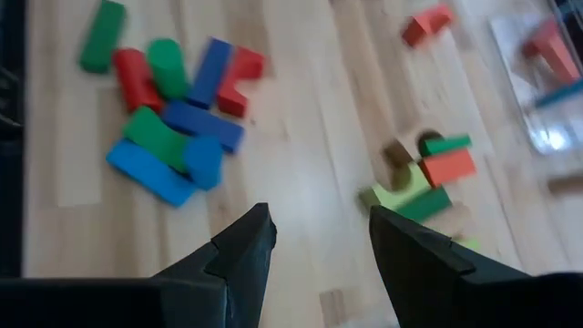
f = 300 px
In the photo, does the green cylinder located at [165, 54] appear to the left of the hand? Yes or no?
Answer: Yes.
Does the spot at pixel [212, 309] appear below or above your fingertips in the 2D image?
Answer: Below.
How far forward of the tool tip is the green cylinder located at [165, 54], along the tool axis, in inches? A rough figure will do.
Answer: Approximately 6 in.
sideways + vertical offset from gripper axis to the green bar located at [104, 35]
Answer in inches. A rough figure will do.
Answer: 8 in left, then 3 in up.
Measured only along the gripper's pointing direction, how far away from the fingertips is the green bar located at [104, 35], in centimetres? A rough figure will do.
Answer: Approximately 21 cm.
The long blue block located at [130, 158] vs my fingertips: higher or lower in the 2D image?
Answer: Higher.
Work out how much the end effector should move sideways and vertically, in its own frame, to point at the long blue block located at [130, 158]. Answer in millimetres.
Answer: 154 mm left, then 28 mm down.
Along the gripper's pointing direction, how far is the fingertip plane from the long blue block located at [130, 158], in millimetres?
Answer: Approximately 144 mm.
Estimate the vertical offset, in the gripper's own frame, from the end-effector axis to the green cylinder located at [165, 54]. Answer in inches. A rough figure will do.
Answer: 2 in up.
